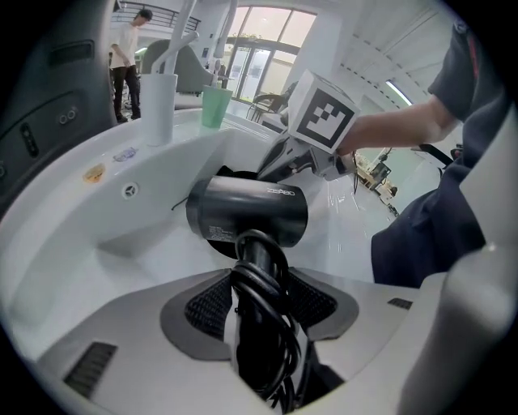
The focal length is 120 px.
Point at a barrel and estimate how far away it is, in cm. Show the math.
Location: (252, 213)
Opposite edges: (185, 204), (307, 219)
Apparent size = sqrt((307 - 185)^2 + (219 - 204)^2) = 123 px
Real size ≈ 13.3 cm
Depth = focal length * real size / apparent size = 120 * 13.3 / 123 = 13.0 cm
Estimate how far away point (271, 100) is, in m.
1.603
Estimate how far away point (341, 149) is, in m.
0.154
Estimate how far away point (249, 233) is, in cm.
11.5
